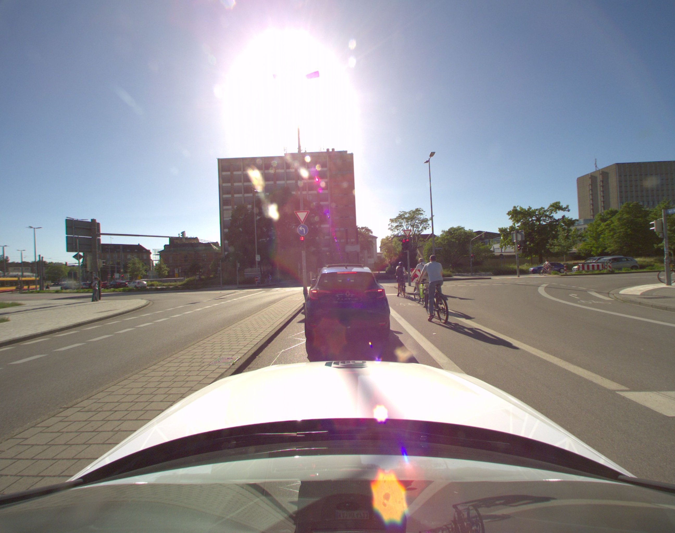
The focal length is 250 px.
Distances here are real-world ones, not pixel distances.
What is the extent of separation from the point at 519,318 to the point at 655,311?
4.27 m

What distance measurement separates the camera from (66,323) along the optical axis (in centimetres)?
865

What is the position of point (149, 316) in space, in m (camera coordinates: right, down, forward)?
(-7.44, 1.96, 9.74)

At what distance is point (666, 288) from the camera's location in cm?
1082

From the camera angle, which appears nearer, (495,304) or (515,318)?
(515,318)

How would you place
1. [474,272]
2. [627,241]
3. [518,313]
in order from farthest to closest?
1. [627,241]
2. [474,272]
3. [518,313]

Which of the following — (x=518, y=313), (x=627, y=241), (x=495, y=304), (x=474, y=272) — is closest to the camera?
(x=518, y=313)

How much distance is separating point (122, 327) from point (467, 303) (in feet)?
38.7

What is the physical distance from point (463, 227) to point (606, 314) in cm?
4011

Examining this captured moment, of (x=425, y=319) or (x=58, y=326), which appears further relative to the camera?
(x=58, y=326)

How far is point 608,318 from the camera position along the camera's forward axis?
6.81 meters

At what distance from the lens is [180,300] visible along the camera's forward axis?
15928mm

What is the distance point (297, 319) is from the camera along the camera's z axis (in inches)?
293

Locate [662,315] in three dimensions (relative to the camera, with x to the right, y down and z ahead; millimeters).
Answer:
(8714, 1364, 6864)

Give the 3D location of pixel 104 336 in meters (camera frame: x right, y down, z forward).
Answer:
(-6.19, 1.83, 6.56)

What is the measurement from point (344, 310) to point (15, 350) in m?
7.53

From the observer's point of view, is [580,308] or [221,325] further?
[580,308]

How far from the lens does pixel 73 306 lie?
1512cm

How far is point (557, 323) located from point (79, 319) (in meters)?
15.4

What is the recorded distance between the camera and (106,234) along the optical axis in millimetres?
19996

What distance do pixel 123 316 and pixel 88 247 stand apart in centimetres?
1394

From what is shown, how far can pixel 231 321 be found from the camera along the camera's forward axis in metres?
7.43

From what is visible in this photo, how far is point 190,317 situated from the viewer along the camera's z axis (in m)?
8.81
